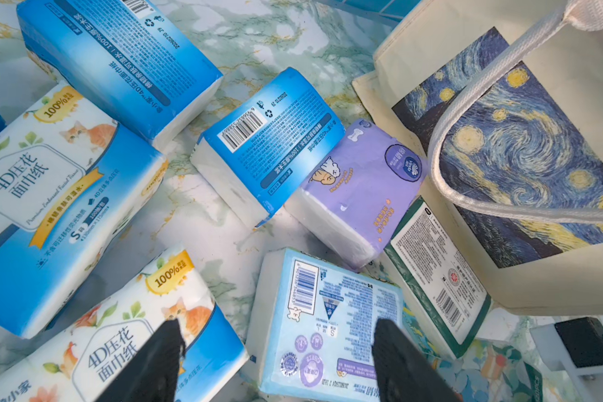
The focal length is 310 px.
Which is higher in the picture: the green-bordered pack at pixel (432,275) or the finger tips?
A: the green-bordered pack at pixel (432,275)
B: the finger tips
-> A
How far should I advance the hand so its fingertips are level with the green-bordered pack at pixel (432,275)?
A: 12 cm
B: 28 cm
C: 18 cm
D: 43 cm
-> C
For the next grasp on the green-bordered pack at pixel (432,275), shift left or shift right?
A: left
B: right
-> B
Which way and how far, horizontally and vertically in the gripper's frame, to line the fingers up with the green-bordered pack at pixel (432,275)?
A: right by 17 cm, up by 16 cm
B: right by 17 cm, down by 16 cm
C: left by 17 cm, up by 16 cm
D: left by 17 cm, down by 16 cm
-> B
